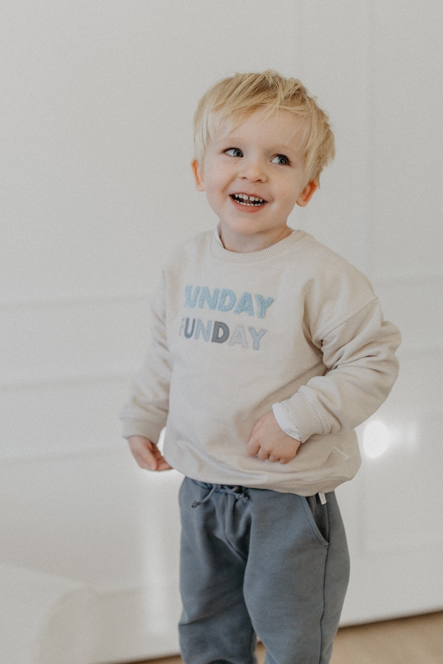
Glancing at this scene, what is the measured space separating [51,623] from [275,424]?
21.9 inches

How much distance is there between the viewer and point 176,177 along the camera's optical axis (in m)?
1.91

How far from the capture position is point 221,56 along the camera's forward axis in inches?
74.4

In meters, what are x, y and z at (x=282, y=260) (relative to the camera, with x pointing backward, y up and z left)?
(-1.11, 0.10, -0.08)

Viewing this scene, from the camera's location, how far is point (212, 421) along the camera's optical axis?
1.11 meters

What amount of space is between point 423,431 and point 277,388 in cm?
121

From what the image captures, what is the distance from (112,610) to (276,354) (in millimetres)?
1228

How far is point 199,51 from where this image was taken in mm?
1877

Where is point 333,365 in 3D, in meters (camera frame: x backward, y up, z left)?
(-1.12, -0.05, -0.15)

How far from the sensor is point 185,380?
45.4 inches

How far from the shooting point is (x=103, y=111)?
184 cm

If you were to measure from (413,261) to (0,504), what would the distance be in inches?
47.2

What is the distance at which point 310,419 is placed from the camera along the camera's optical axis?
40.5 inches

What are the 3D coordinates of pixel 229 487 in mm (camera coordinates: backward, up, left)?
(-1132, -219, -11)

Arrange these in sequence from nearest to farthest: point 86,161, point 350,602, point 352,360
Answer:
point 352,360 → point 86,161 → point 350,602

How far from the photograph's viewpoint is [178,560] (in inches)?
82.1

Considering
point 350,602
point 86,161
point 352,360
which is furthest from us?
point 350,602

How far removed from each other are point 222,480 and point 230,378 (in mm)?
145

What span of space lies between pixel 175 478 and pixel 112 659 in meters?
0.51

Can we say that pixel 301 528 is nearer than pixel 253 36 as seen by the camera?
Yes

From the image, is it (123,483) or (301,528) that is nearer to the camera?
(301,528)

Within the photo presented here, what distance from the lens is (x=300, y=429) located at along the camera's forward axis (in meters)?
1.03

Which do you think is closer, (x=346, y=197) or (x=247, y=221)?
(x=247, y=221)
